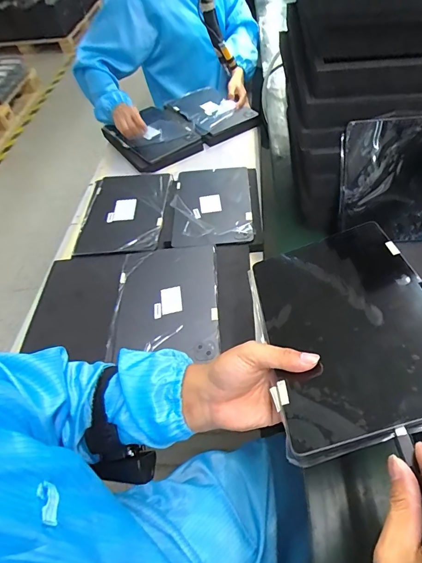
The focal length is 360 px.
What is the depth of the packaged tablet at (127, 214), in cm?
78.4
